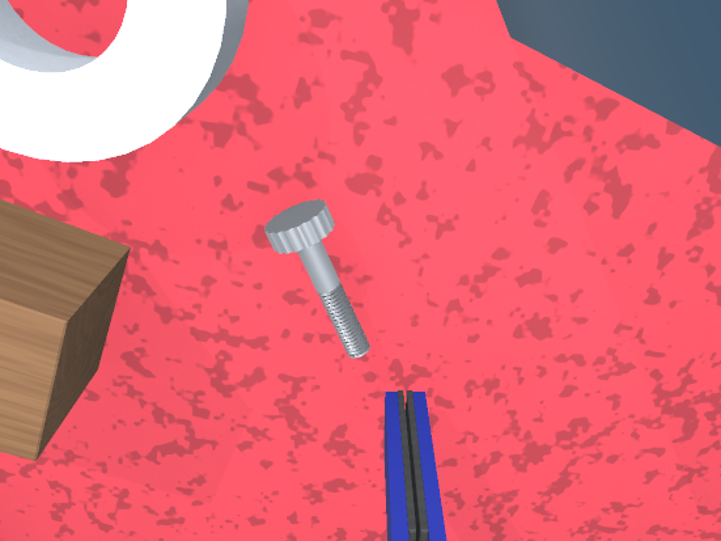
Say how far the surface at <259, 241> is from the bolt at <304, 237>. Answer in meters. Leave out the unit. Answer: 0.020
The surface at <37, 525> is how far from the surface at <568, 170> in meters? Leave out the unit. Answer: 0.188
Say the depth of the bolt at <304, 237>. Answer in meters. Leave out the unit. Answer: 0.117
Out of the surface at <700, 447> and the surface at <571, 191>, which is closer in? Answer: surface at <571, 191>
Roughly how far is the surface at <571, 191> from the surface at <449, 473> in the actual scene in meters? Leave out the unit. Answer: 0.090
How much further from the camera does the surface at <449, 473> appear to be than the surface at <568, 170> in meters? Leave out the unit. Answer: 0.044
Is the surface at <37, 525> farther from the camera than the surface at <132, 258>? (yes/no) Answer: Yes
